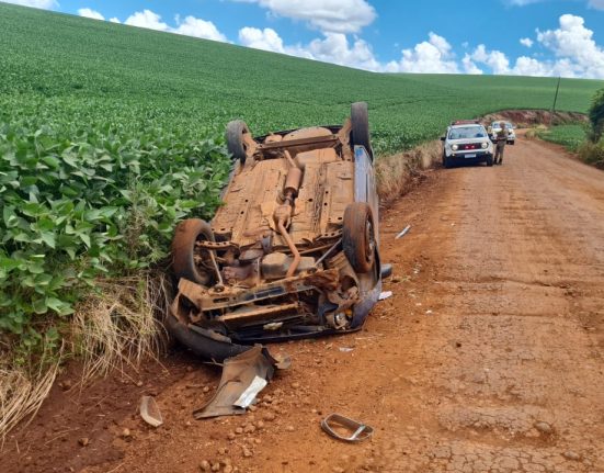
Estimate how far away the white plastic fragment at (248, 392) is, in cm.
444.9
